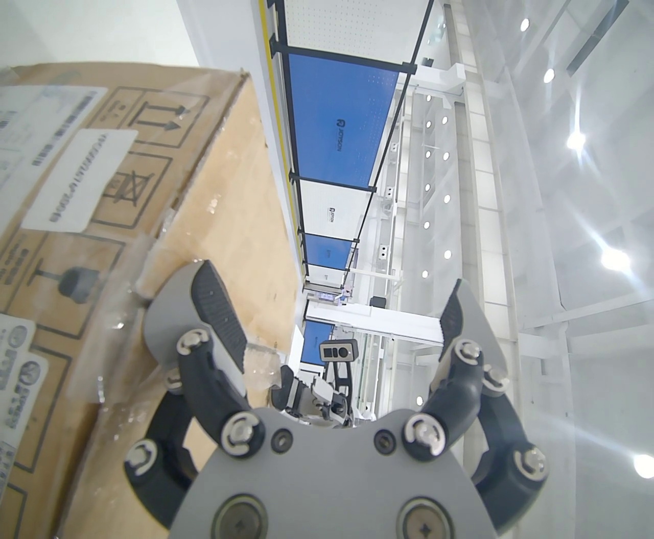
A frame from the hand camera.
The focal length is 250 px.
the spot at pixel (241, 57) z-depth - 1.5 meters
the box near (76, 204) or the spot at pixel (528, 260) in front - The box near (76, 204)
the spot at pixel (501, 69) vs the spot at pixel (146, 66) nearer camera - The spot at pixel (146, 66)
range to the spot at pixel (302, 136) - 2.6 meters
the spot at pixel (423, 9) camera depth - 1.5 meters
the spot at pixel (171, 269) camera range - 0.1 meters
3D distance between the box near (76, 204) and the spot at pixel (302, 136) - 2.9 meters
